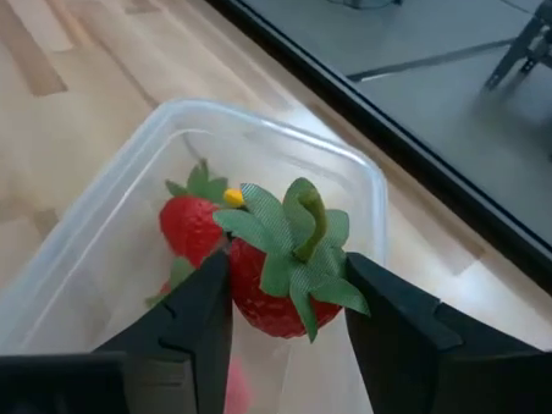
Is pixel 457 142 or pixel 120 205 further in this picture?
pixel 457 142

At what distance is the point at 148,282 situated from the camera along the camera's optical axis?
19.0cm

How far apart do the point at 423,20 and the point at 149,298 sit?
3.602m

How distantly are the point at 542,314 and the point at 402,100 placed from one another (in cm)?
211.8

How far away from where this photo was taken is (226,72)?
0.333 metres

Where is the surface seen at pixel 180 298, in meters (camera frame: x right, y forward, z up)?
(-0.018, 0.075, -0.017)

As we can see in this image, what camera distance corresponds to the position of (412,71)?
247.3 cm

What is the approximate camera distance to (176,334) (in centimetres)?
6.2

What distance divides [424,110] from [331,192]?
7.124 feet

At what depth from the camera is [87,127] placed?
0.248 m

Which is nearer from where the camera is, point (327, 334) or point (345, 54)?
point (327, 334)

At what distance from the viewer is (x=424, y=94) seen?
2.314m

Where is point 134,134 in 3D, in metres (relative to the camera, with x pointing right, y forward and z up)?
(-0.064, 0.176, 0.033)

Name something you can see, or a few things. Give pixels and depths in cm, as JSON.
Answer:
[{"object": "tub", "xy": [176, 142], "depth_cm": 20.7}, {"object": "red toy strawberry", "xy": [274, 293], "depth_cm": 8.8}]

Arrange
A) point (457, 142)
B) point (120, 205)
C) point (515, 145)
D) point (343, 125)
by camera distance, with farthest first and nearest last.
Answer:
point (515, 145) → point (457, 142) → point (343, 125) → point (120, 205)

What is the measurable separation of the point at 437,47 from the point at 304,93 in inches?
117.73

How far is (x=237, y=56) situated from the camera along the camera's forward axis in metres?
0.355

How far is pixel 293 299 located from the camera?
8.8cm
